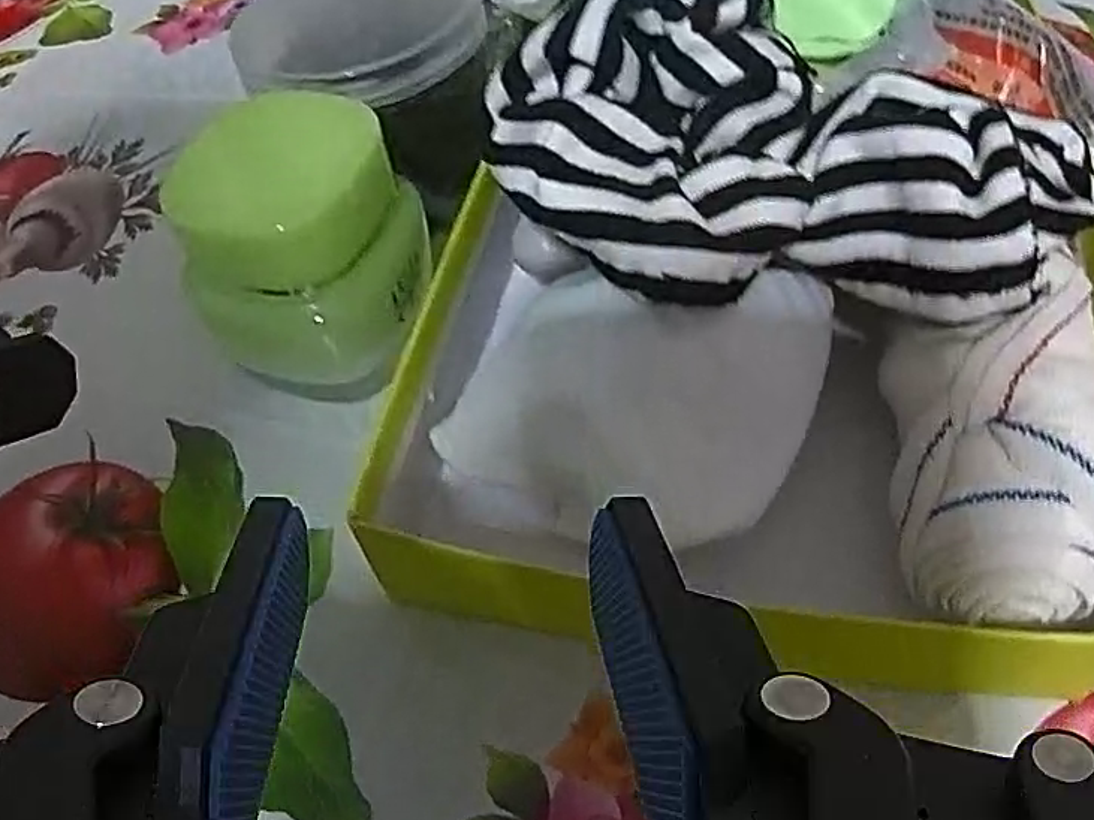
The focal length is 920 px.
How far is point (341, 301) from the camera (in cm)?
19.9
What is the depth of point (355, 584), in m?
0.192
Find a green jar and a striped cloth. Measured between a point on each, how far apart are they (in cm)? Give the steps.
Green jar: at (300, 231), depth ≈ 18.5 cm
Striped cloth: at (657, 129), depth ≈ 17.6 cm
Gap in the image plane ≈ 7.4 cm
Depth gap = 18.5 − 17.6 = 0.9 cm
Total distance = √(gap in the image plane² + depth gap²) = √(7.4² + 0.9²) = 7.5 cm
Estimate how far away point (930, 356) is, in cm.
15.2
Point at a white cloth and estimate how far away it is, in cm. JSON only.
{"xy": [1007, 494], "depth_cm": 12.9}
